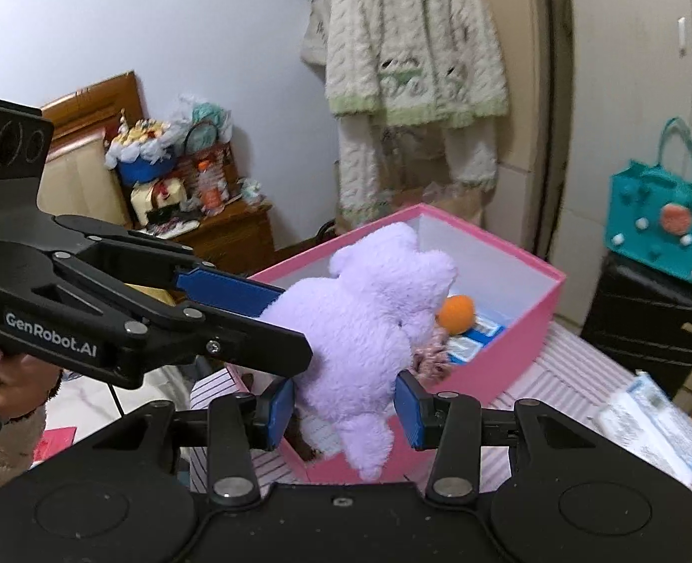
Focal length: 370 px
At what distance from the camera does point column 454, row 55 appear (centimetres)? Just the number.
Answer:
93.6
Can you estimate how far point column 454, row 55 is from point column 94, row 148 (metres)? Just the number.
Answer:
1.215
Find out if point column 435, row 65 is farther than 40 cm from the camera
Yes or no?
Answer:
Yes
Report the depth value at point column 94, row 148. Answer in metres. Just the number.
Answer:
1.008
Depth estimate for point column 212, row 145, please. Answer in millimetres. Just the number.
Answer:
1249
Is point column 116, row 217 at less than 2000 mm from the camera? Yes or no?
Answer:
Yes
